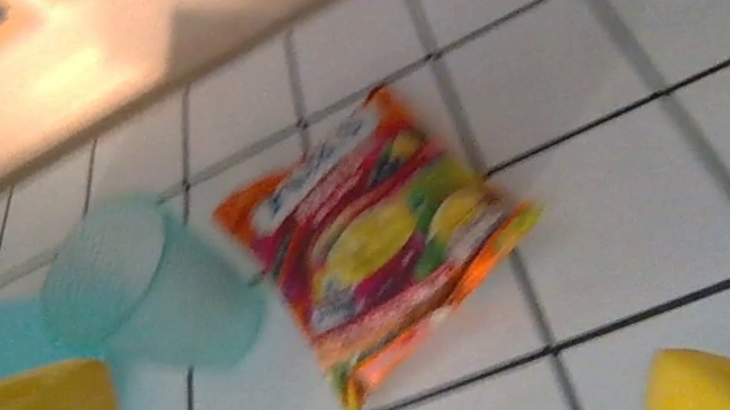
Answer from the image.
| viewer distance to the pale translucent blue cup | 27.2 cm |
| est. length of the pale translucent blue cup | 11.1 cm |
| the pale translucent blue cup measured width | 6.5 cm |
